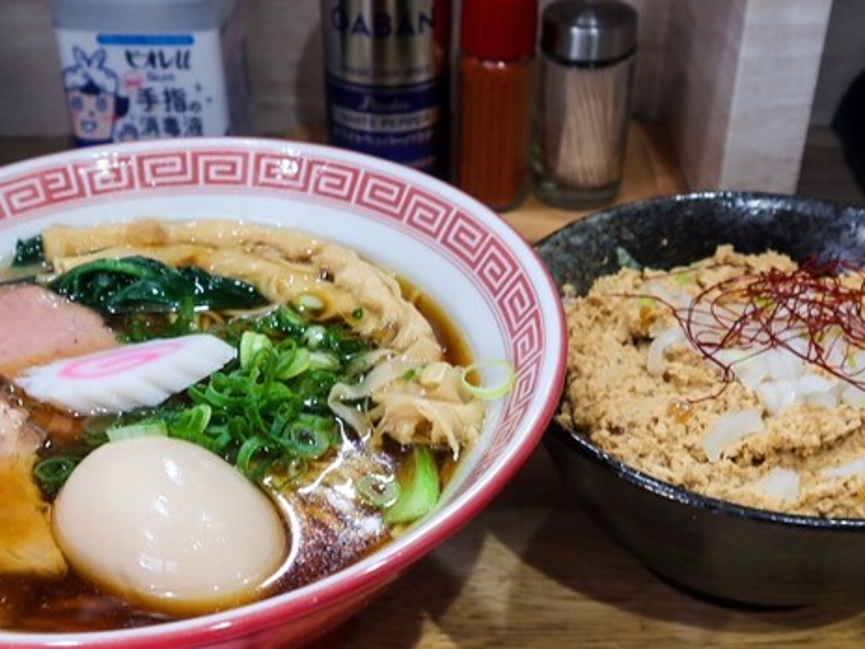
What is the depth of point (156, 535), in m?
0.292
